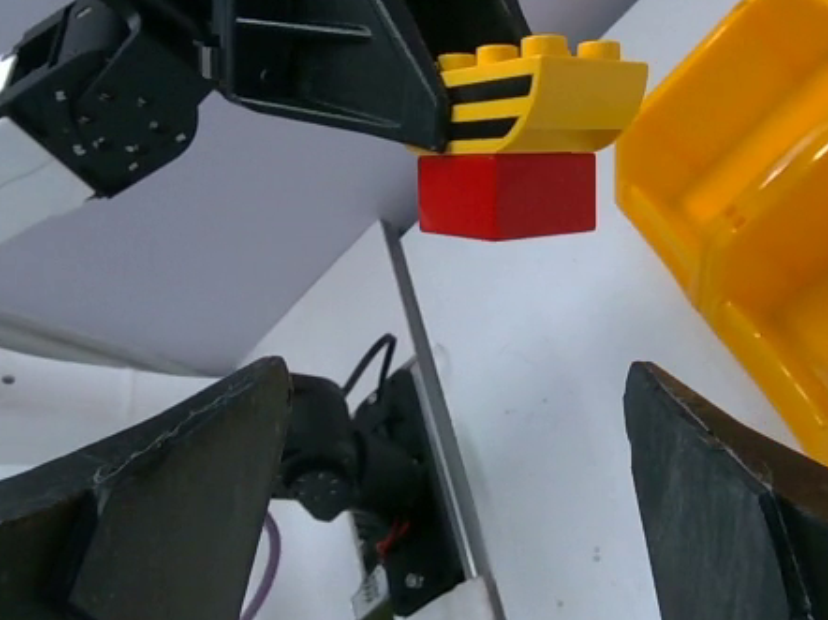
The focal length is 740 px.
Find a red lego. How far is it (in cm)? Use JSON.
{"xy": [510, 193], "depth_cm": 16.3}
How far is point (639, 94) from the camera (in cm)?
16.3
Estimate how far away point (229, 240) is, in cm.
76.3
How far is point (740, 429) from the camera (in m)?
0.104
